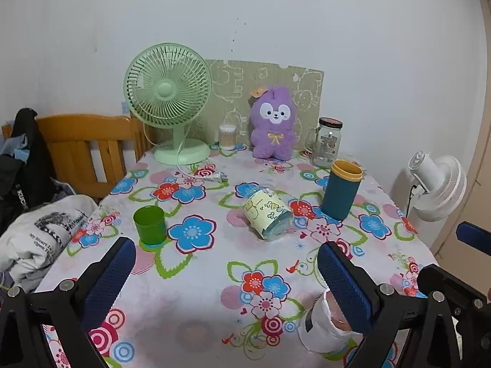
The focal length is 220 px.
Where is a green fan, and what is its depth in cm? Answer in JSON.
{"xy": [170, 105], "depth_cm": 48.7}
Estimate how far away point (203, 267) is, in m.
0.303
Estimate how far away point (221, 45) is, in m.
0.593
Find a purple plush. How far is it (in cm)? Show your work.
Pixel: (272, 124)
Opposite edges: (251, 123), (295, 123)
Size in pixels = 295 - 251 = 44 px
Real size ~ 13.3 cm
Depth = focal length * real size / size in pixels = 220 * 13.3 / 44 = 66.5 cm
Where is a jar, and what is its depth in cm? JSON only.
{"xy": [325, 141], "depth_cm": 57.4}
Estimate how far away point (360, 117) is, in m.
0.660
